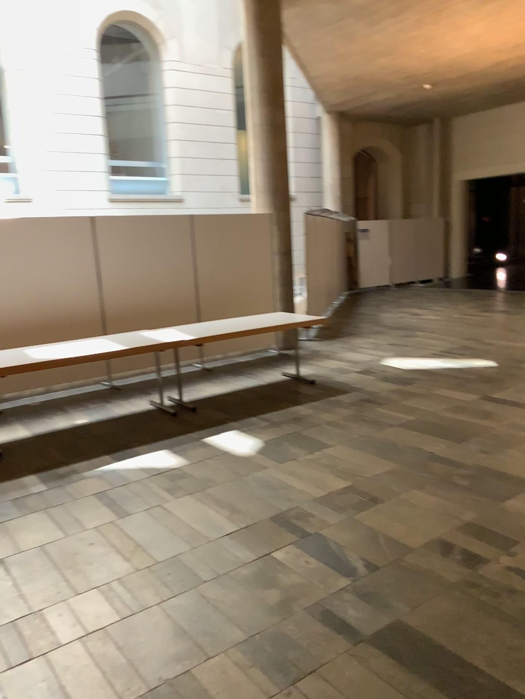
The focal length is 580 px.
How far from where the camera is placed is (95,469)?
4.20 meters

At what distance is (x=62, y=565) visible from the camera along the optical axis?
9.63 feet

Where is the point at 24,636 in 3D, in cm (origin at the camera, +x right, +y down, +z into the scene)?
(-98, 122, 241)

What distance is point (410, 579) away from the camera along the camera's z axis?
264cm

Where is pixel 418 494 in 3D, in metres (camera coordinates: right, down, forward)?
(0.94, 0.91, 3.48)

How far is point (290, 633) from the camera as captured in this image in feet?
7.65

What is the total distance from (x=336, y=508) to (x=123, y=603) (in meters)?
1.32

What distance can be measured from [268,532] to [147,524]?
707 millimetres

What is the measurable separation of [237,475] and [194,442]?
32.9 inches

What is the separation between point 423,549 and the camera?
2.88 m

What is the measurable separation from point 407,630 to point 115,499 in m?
2.04

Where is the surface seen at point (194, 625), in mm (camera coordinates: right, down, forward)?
(-279, 1180, 2416)

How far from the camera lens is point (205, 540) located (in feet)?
10.2

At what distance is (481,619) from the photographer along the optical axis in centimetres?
235

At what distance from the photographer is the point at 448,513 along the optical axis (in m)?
3.22

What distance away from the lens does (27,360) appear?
15.2 ft
